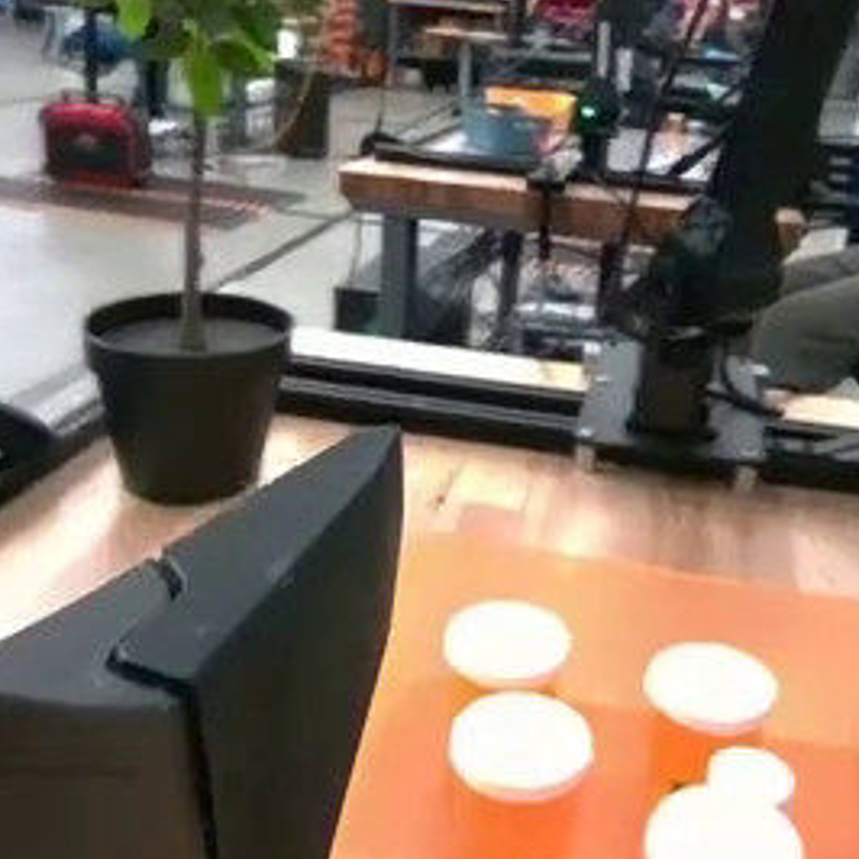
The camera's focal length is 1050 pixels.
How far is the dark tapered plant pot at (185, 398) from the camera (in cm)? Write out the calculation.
Physical size ≈ 9.7 cm
Opposite edges: (101, 398), (276, 398)
Apparent size = 276 - 101 = 175 px
Depth = focal length · physical size / apparent size = 1050 · 9.7 / 175 = 58.2 cm
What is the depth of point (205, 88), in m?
0.567
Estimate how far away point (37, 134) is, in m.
5.489
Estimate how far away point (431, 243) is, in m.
1.995
